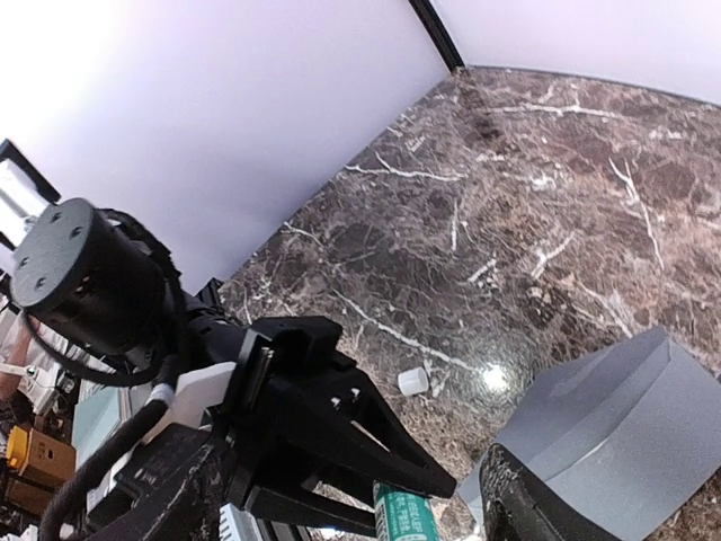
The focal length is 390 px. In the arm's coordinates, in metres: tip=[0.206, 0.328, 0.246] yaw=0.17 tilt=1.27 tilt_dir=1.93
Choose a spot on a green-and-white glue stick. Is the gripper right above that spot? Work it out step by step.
Green-and-white glue stick: at (403, 515)
Where the gripper would land: (434, 497)
Offset right in the image ≈ -0.007 m
Offset up in the image ≈ -0.007 m
Image right, in the arm's axes = (cos(yaw), sin(yaw)) = (cos(0.17), sin(0.17)) = (0.986, 0.169)
Image up, in the arm's axes = (-sin(yaw), cos(yaw)) = (-0.169, 0.986)
Move = offset right × image right + offset up × image up = -0.007 × (0.986, 0.169) + (-0.007) × (-0.169, 0.986) = (-0.006, -0.008) m
New position = tip + move = (0.206, 0.328) + (-0.006, -0.008) = (0.200, 0.320) m
Distance to move = √((-0.006)² + (-0.008)²) = 0.010 m
Lined up (within 0.02 m)? 0.010 < 0.02, so yes
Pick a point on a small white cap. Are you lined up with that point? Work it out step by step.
Small white cap: at (411, 380)
Where the gripper would land: (434, 497)
Offset right in the image ≈ -0.067 m
Offset up in the image ≈ 0.144 m
Image right, in the arm's axes = (cos(yaw), sin(yaw)) = (cos(0.17), sin(0.17)) = (0.986, 0.169)
Image up, in the arm's axes = (-sin(yaw), cos(yaw)) = (-0.169, 0.986)
Move = offset right × image right + offset up × image up = -0.067 × (0.986, 0.169) + 0.144 × (-0.169, 0.986) = (-0.090, 0.131) m
New position = tip + move = (0.206, 0.328) + (-0.090, 0.131) = (0.116, 0.459) m
Distance to move = √((-0.090)² + 0.131²) = 0.159 m
Lined up (within 0.02 m)? 0.159 ≥ 0.02, so no
